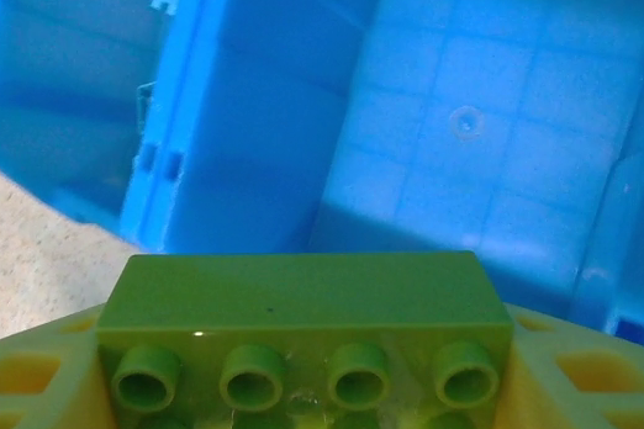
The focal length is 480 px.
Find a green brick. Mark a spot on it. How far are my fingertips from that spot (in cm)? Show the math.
Where the fingertips would meet: at (306, 328), depth ≈ 9.3 cm
Green brick: at (285, 347), depth ≈ 7.0 cm
Ahead = object depth - fingertip depth = 7.0 - 9.3 = -2.3 cm
Right of the fingertips ≈ -0.3 cm
Down from the fingertips ≈ -0.6 cm
Straight-line distance = sqrt(ahead^2 + right^2 + down^2) = sqrt((-2.3)^2 + (-0.3)^2 + (-0.6)^2) = 2.4 cm
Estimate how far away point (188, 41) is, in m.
0.172
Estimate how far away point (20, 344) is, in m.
0.071
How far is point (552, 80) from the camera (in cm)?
21.4
